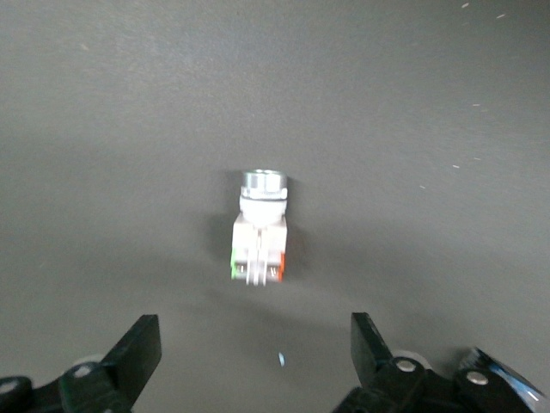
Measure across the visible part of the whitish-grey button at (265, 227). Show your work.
True size: about 3.0 cm
Opposite edges: (233, 225), (287, 229)
Size in pixels = sqrt((287 - 233)^2 + (229 - 225)^2) = 54 px
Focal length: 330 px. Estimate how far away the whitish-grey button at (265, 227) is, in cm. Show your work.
Depth = focal length * true size / size in pixels = 330 * 3.0 / 54 = 18.3 cm
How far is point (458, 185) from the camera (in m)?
0.218
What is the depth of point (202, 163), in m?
0.214
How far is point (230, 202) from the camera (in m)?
0.219
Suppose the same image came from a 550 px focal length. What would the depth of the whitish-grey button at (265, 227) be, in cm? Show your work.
Depth = focal length * true size / size in pixels = 550 * 3.0 / 54 = 30.6 cm
